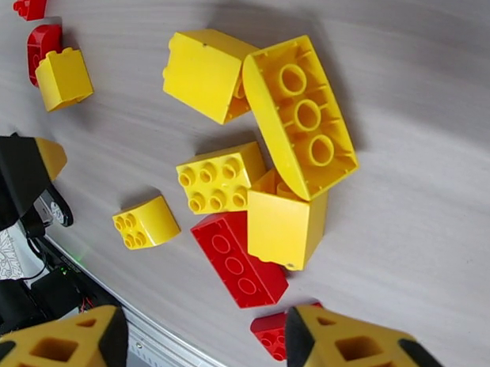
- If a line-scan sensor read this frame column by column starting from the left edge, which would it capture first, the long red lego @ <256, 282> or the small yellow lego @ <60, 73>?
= the small yellow lego
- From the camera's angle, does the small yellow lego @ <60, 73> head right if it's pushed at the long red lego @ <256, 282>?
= yes
